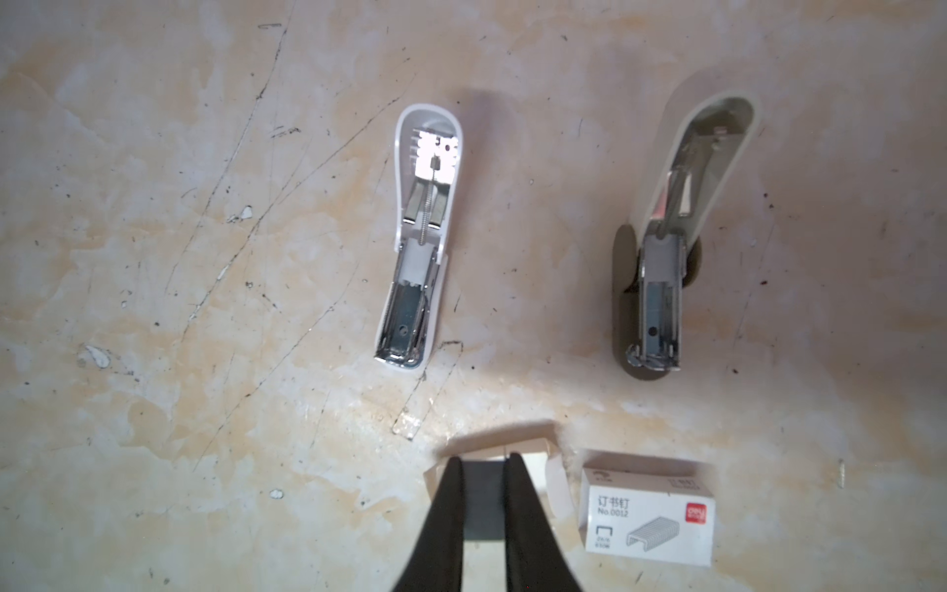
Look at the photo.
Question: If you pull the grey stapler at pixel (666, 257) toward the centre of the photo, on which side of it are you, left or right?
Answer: Left

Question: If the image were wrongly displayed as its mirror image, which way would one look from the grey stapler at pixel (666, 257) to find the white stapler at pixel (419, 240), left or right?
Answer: Right

